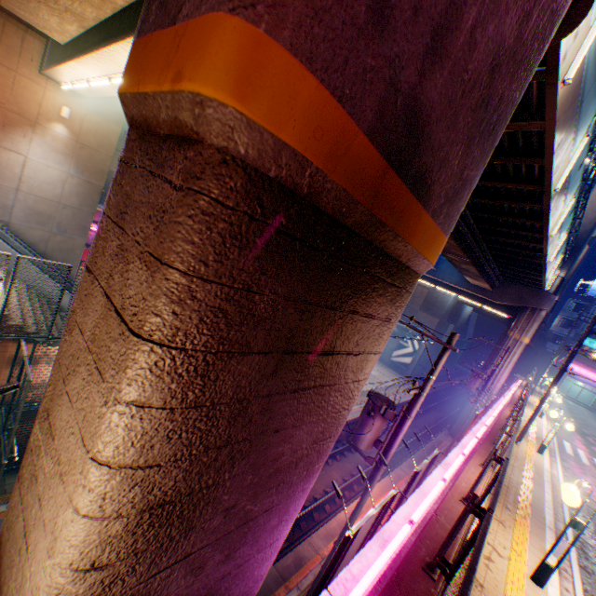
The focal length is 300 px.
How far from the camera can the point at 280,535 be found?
153 inches

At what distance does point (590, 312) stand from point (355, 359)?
62.4 m

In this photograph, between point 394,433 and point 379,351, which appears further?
point 394,433

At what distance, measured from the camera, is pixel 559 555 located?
6.09m

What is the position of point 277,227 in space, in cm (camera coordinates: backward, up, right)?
(-169, 40, -11)

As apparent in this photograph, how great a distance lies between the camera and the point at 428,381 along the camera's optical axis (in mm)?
8438

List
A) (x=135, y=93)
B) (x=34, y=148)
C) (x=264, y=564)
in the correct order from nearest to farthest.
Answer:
(x=135, y=93) < (x=264, y=564) < (x=34, y=148)

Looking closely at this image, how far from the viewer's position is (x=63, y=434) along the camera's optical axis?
201 cm

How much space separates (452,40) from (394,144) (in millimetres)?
750

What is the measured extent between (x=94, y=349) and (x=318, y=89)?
6.47 ft

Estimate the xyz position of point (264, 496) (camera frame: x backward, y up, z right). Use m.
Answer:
(-3.06, -2.04, -0.34)

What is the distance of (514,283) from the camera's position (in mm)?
26375

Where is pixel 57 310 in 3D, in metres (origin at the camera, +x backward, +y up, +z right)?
(-8.64, -0.36, -6.98)

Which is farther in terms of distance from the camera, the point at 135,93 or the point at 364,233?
the point at 364,233

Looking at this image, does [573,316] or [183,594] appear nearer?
[183,594]

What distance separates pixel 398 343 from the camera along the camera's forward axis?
41438 mm

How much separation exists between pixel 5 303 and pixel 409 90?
10.3 metres

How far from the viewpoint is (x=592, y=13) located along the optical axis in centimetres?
559

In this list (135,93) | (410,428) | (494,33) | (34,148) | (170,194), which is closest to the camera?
(170,194)

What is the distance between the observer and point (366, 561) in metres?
4.78

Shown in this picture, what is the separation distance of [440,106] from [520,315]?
100 ft

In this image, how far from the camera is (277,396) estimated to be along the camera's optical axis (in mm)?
2414

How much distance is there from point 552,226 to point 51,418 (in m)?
17.9
